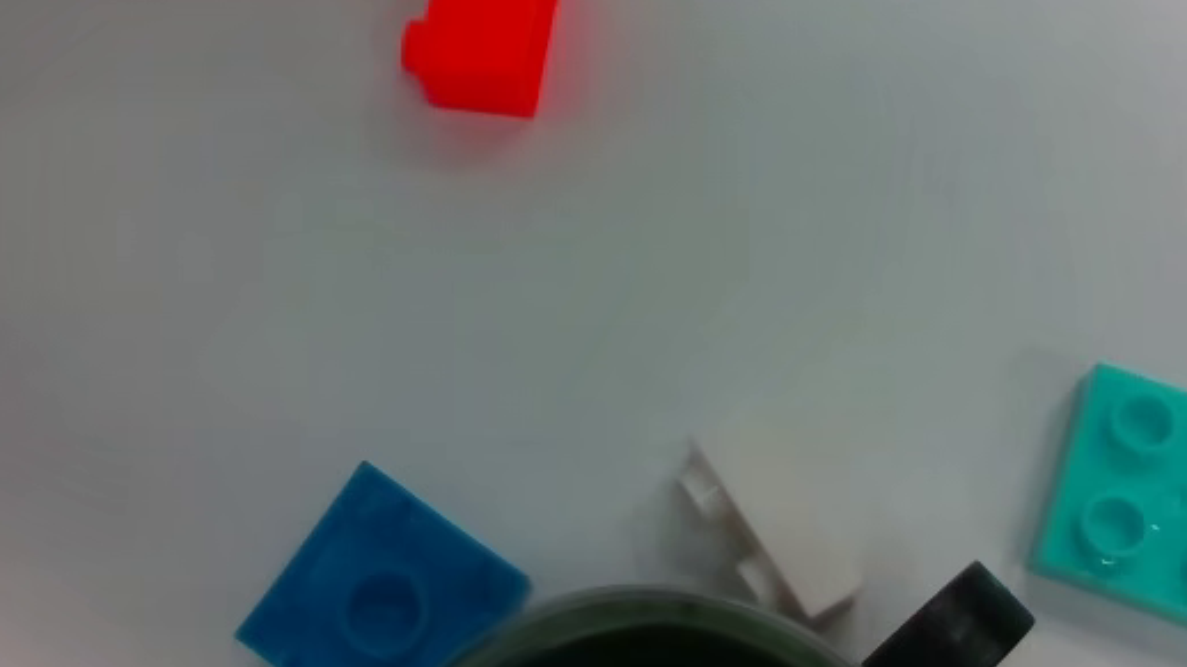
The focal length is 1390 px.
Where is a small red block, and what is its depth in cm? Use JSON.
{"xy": [477, 51], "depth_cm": 23.0}
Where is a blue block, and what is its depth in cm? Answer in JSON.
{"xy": [386, 590], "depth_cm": 20.4}
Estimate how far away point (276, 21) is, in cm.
25.1
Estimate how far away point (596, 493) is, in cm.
21.6
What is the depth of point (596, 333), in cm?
22.5
